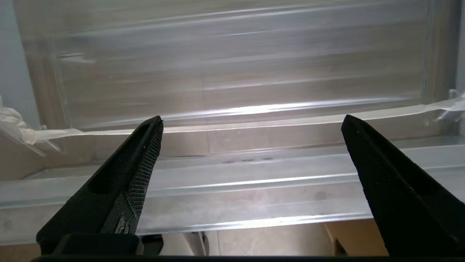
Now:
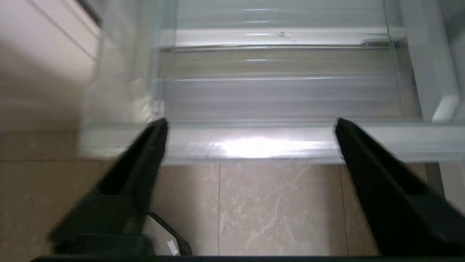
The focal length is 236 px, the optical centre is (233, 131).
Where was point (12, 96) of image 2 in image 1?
out of view
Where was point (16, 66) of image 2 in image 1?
out of view
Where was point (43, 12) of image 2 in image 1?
out of view
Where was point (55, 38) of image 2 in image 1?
out of view
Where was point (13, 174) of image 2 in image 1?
out of view
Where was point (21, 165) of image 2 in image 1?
out of view
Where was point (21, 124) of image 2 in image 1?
out of view
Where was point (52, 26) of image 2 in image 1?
out of view
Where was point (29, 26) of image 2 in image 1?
out of view
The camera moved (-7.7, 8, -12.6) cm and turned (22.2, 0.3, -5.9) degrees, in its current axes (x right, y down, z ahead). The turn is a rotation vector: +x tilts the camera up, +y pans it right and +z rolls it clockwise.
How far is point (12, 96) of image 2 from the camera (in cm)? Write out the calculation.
Same point in image 1: out of view, so can't triangulate
Depth by eye ≈ 69.8 cm
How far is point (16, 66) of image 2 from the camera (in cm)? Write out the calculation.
Same point in image 1: out of view, so can't triangulate
Depth by eye ≈ 54.1 cm
